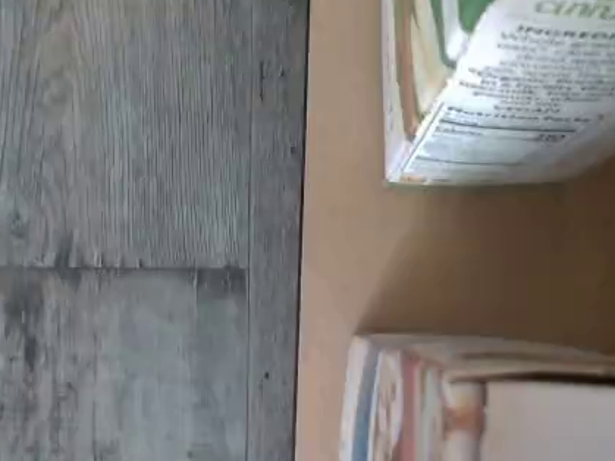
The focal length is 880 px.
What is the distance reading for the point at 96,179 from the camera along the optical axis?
40.0 centimetres

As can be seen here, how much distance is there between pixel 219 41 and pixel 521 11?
288 millimetres

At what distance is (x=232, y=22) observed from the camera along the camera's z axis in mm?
405

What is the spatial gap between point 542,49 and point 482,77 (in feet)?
0.066

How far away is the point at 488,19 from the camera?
0.445 ft

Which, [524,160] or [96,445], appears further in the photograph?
[96,445]

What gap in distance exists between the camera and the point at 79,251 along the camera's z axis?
396 mm

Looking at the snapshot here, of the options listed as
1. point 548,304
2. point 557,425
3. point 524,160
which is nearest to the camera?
point 557,425

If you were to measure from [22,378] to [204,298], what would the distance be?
8.4 cm

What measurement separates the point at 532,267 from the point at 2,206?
0.763 ft

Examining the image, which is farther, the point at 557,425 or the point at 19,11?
the point at 19,11

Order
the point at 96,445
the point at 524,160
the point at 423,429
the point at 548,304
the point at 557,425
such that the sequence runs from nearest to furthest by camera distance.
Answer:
the point at 557,425, the point at 423,429, the point at 524,160, the point at 548,304, the point at 96,445

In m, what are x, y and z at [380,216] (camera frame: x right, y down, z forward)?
(0.026, -0.005, 0.312)

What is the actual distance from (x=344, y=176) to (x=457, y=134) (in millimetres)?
100

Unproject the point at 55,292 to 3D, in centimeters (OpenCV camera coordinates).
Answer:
(-10.9, 2.7, 39.5)

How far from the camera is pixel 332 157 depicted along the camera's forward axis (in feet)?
1.037

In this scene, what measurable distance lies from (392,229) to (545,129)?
110 mm

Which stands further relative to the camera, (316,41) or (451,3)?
(316,41)

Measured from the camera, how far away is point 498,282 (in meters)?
0.306

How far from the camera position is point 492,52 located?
150 mm

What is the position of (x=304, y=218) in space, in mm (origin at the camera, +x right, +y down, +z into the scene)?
(-1, -4, 316)

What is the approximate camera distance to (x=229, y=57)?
0.403m

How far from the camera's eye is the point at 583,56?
0.149 m
